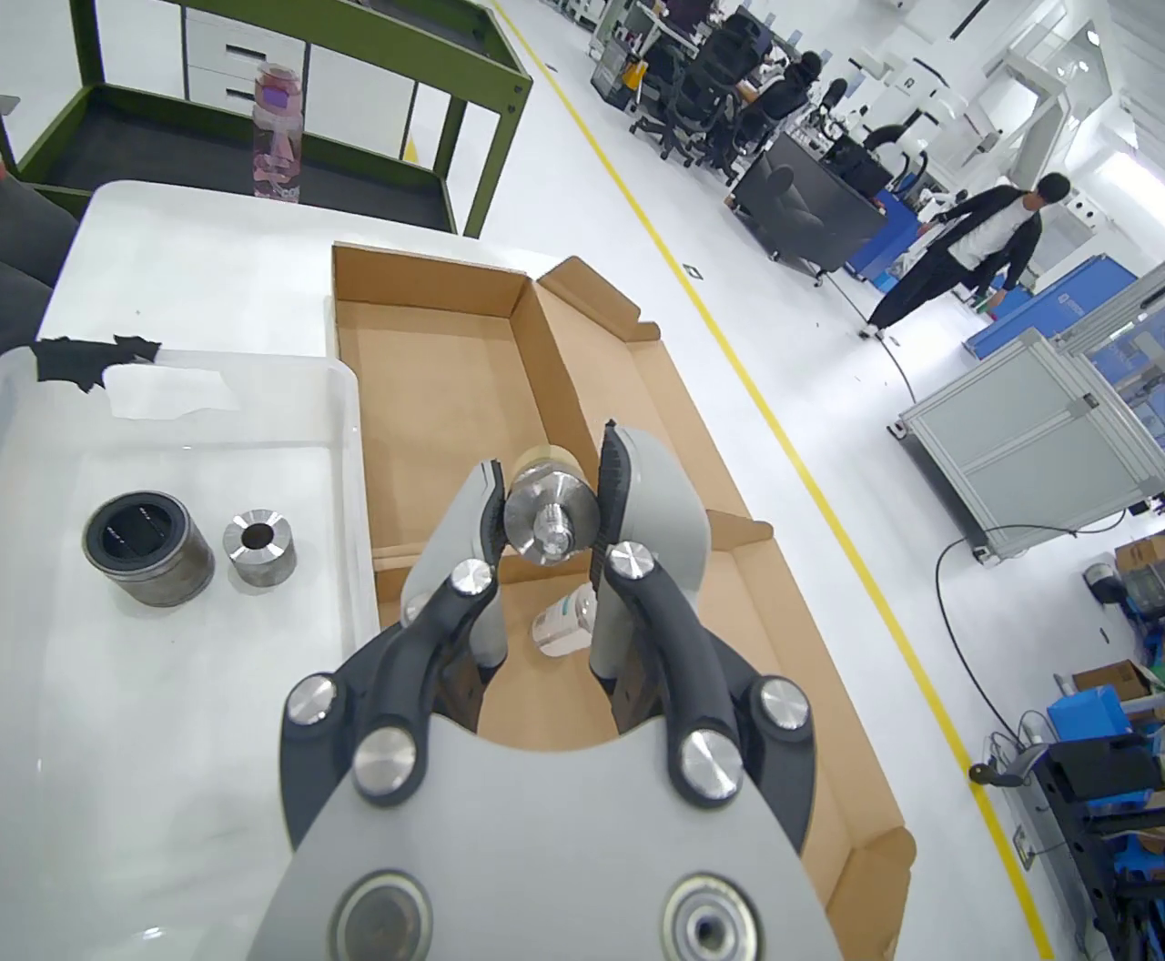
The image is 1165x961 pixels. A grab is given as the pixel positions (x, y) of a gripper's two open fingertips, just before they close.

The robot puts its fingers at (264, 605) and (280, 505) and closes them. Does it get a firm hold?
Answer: Yes

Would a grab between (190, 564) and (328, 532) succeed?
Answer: No

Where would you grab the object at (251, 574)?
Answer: [[256, 604], [279, 506]]

